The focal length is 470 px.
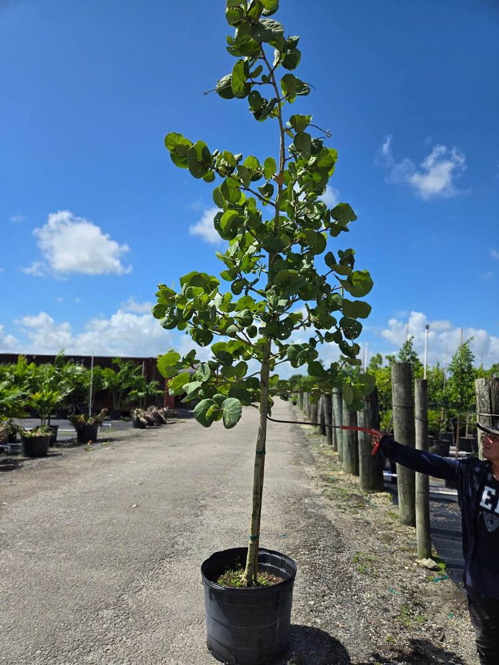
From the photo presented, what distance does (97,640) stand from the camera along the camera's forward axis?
343cm

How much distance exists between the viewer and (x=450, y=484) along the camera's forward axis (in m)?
8.66

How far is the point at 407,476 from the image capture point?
239 inches

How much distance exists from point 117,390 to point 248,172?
23.6 meters

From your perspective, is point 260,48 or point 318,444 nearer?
point 260,48

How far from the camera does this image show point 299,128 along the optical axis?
280 cm

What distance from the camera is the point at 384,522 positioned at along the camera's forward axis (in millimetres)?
6473

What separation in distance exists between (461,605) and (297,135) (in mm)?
4110

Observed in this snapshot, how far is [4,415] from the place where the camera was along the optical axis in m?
11.8

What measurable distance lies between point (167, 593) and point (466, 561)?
2.64 metres

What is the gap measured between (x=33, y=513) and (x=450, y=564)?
17.6 feet

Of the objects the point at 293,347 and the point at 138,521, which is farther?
the point at 138,521

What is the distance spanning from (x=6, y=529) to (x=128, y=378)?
19.6 meters

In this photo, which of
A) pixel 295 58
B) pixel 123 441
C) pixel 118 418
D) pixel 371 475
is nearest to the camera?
pixel 295 58

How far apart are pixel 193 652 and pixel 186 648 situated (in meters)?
0.07

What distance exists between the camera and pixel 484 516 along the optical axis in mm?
2676

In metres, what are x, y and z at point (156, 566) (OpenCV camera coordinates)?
(-0.95, 2.37, 4.80)

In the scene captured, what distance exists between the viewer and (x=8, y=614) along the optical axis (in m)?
3.78

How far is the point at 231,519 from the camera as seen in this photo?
21.2 feet

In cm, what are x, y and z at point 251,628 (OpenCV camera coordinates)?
(2, 191, 306)

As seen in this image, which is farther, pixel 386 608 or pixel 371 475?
pixel 371 475

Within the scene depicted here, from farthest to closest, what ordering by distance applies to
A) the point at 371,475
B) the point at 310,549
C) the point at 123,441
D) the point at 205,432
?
the point at 205,432
the point at 123,441
the point at 371,475
the point at 310,549

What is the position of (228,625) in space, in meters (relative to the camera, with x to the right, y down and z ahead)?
(-0.14, 1.91, 3.09)
